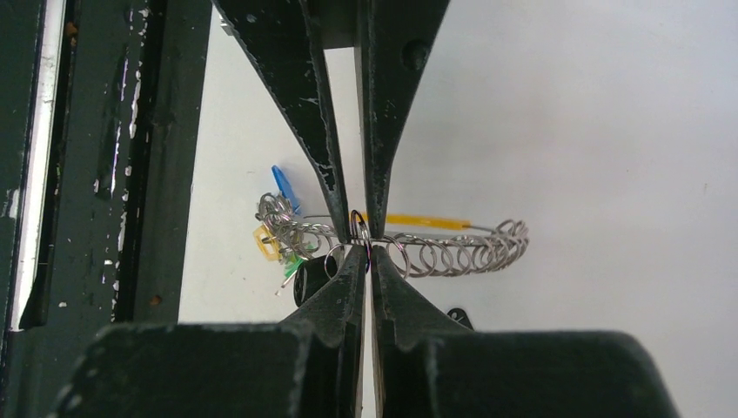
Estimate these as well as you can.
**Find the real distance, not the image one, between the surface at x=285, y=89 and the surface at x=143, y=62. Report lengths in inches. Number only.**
8.8

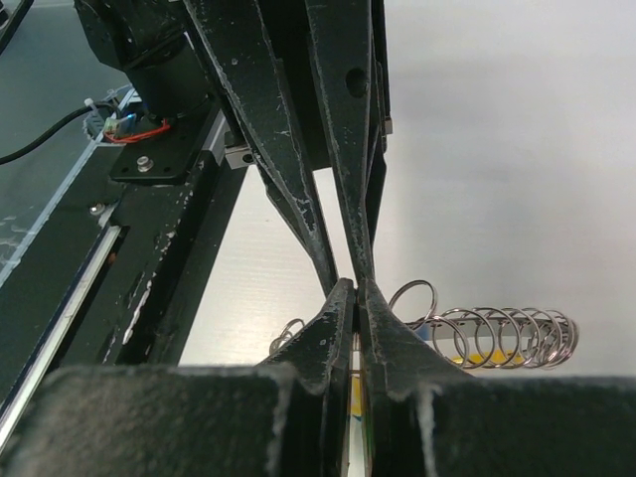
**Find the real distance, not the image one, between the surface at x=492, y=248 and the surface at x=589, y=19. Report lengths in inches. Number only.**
12.4

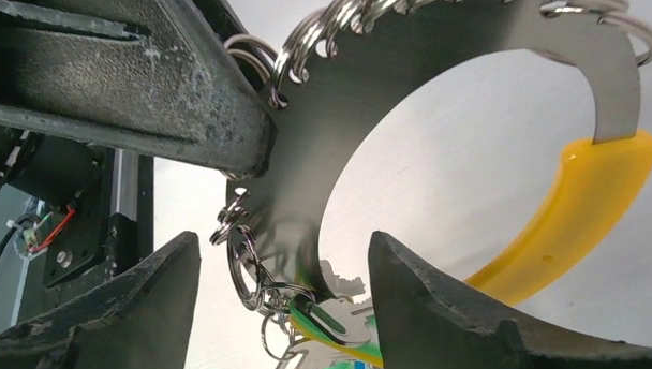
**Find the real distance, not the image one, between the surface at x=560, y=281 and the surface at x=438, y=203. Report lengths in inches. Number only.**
2.6

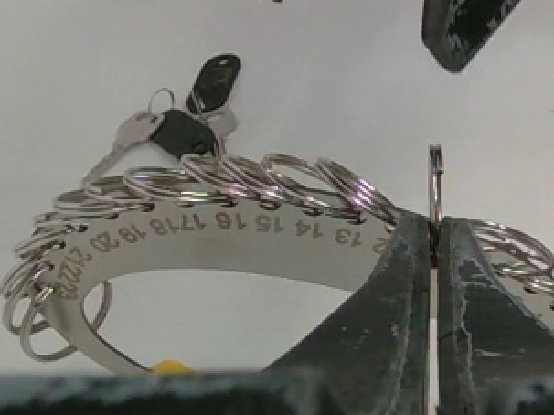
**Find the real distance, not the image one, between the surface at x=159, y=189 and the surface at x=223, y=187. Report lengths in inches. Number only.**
0.5

